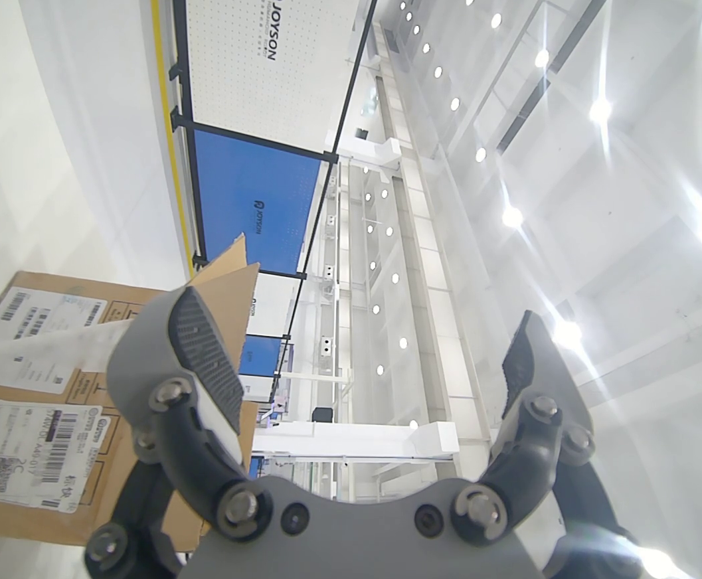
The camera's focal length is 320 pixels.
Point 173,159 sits 229.4 cm from the camera.
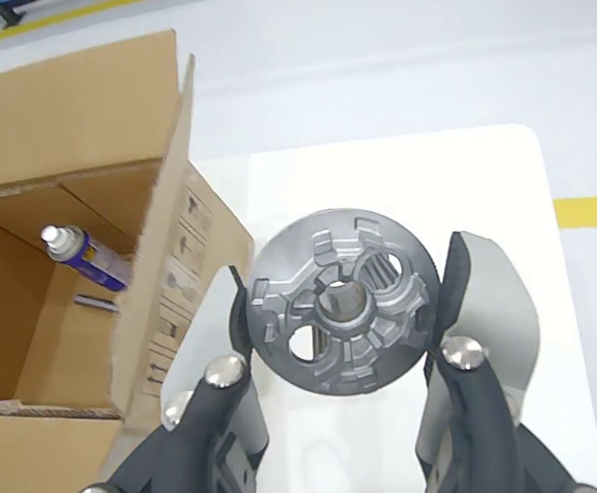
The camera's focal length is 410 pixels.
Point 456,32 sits 148.8 cm from the camera.
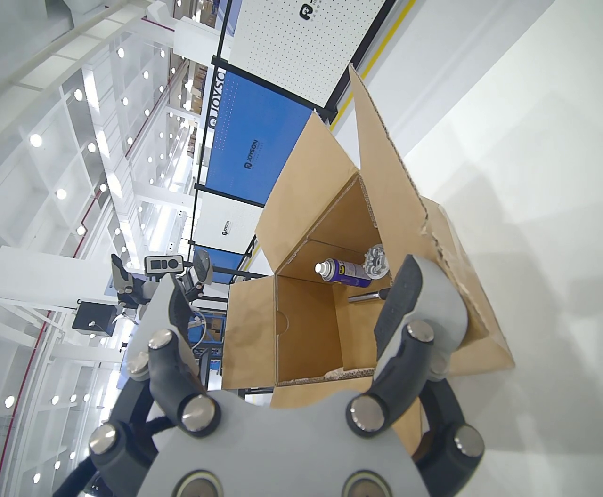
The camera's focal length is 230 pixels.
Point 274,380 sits 40.2 cm from the camera.
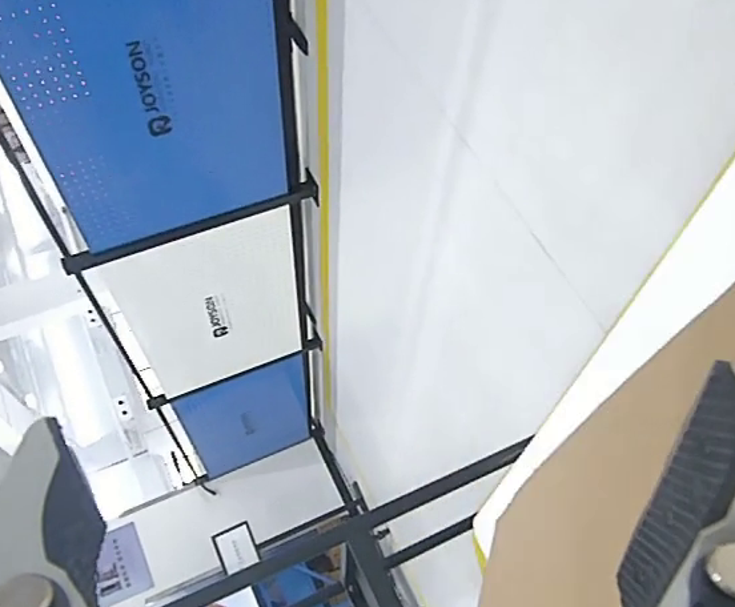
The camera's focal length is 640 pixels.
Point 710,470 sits 8.2 cm from the camera.
